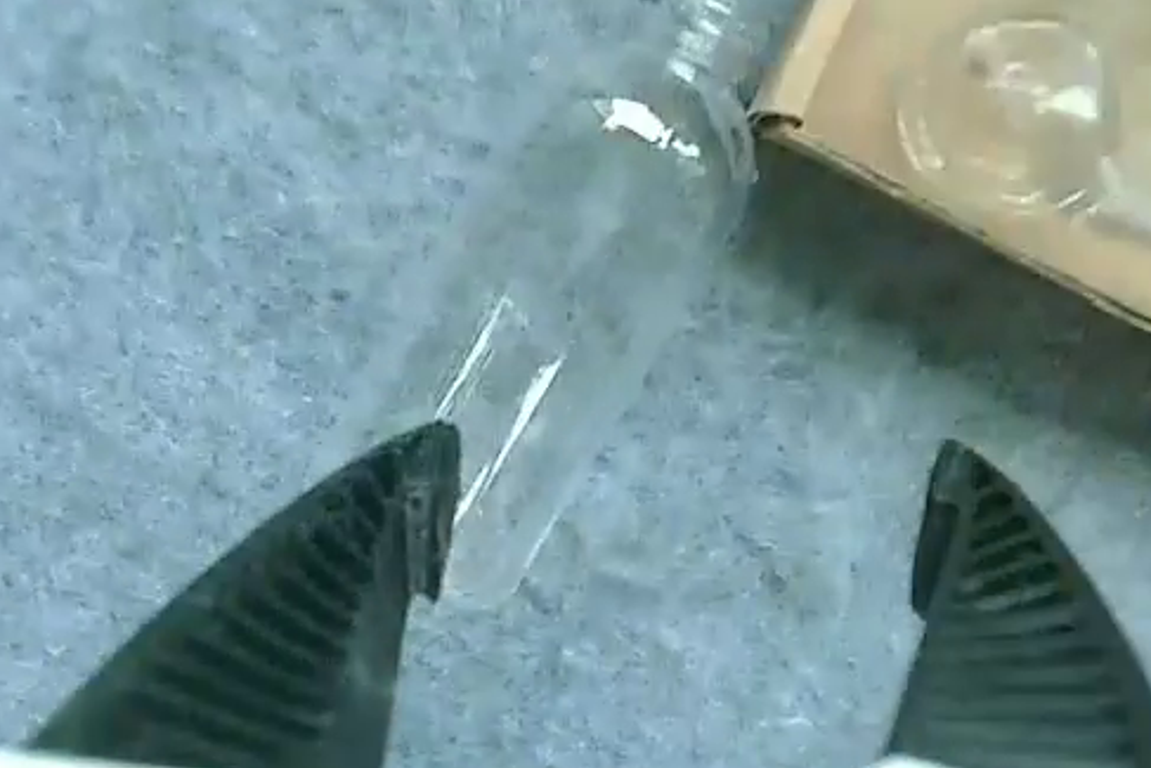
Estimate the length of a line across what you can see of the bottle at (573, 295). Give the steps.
Actual size ≈ 4.3 cm
Endpoints: (460, 229), (660, 346)
Size in pixels = √((660 - 460)² + (346 - 229)²) = 232 px
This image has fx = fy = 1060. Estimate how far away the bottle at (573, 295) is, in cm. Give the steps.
Distance = focal length × actual size / size in pixels = 1060 × 4.3 / 232 = 19.6 cm
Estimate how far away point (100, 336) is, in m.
0.21
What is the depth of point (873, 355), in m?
0.20
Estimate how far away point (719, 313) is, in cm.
19.7
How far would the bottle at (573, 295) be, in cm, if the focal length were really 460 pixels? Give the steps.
Distance = focal length × actual size / size in pixels = 460 × 4.3 / 232 = 8.5 cm
